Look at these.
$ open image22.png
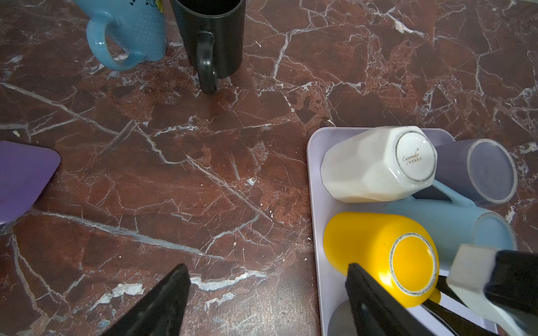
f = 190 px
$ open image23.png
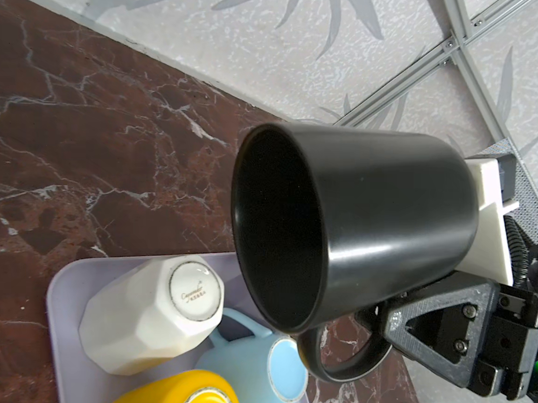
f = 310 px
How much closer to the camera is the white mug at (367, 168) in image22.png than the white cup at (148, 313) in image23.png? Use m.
0.033m

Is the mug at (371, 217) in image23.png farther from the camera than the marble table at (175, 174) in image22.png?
nope

